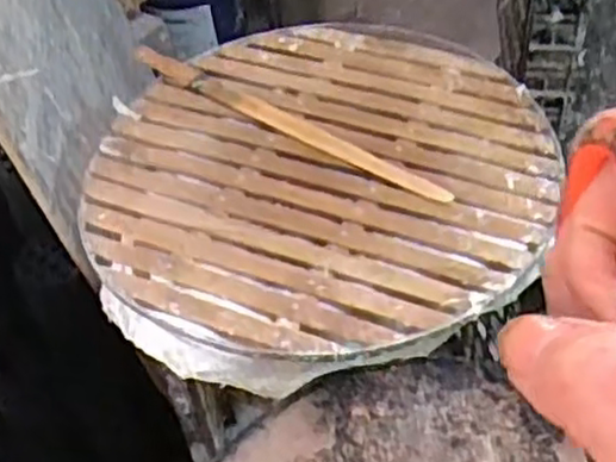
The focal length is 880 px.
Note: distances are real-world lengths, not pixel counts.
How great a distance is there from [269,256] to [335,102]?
0.239 m

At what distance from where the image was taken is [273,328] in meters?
0.746

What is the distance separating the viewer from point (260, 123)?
37.52 inches

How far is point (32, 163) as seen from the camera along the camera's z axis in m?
0.919

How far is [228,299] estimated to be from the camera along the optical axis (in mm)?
778

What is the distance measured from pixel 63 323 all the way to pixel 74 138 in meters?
0.484

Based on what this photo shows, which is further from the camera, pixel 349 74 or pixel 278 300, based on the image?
pixel 349 74

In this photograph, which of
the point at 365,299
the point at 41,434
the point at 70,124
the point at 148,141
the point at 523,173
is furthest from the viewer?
the point at 41,434

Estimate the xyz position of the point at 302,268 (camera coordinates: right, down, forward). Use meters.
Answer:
(-0.005, 0.034, 0.798)

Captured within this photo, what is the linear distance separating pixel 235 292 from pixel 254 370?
0.072m

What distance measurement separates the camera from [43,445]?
149.4cm

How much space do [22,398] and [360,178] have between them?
2.805 ft

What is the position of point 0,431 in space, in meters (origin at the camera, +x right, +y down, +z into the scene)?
(-0.503, 0.329, 1.440)

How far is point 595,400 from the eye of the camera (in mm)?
159

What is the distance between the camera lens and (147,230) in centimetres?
86.3

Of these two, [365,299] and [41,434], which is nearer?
[365,299]

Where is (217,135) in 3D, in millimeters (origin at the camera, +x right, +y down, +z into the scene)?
(-98, -104, 948)

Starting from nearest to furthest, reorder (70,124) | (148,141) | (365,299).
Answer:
(365,299) → (148,141) → (70,124)

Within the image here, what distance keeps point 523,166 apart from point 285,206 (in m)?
0.240

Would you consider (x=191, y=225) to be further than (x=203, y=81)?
No

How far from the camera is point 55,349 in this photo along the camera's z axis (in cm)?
149.1

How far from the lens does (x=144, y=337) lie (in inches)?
30.66

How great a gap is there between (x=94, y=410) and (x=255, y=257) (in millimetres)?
841
